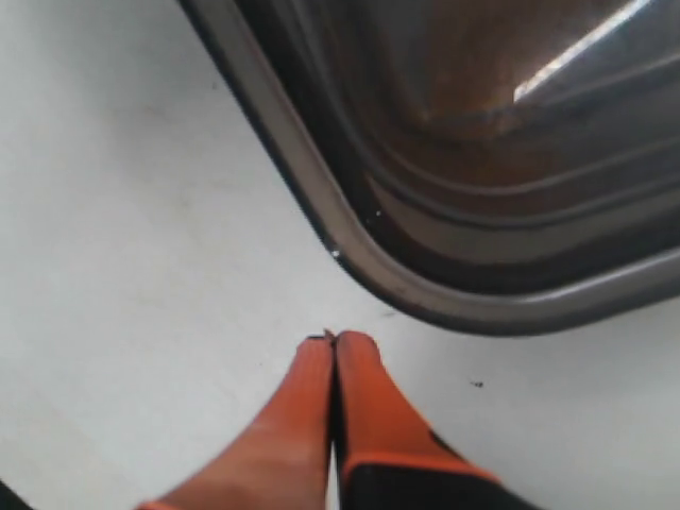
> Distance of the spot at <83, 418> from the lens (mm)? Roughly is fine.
197
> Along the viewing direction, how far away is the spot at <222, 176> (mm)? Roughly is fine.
170
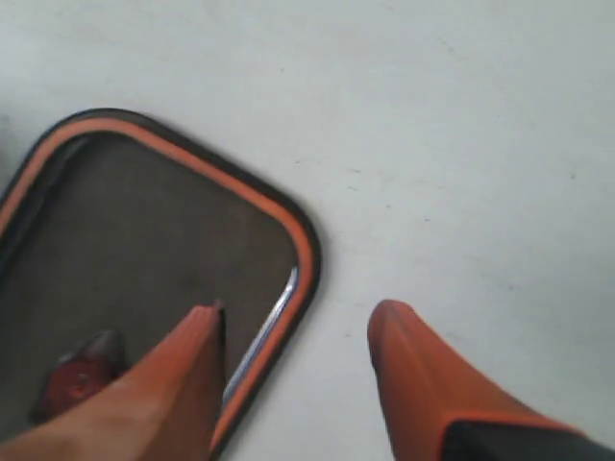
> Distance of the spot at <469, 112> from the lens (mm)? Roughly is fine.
247
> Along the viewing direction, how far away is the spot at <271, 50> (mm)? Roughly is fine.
238
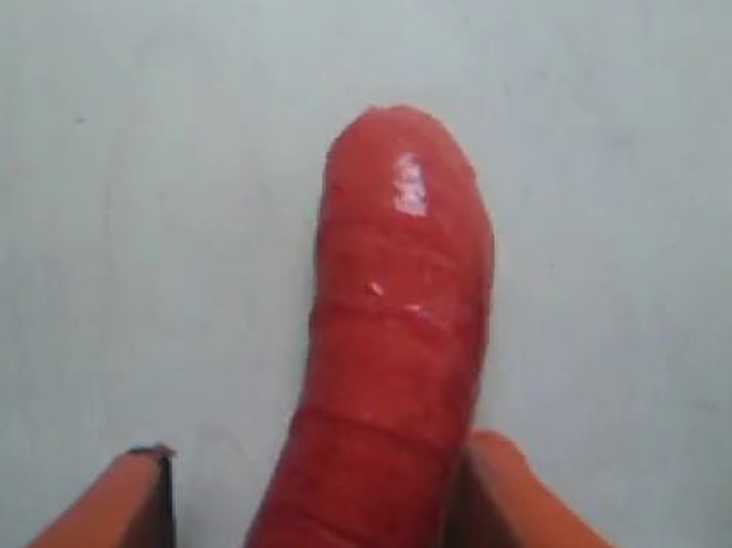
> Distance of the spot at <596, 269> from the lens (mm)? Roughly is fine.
142
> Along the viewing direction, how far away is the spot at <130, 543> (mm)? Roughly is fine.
92
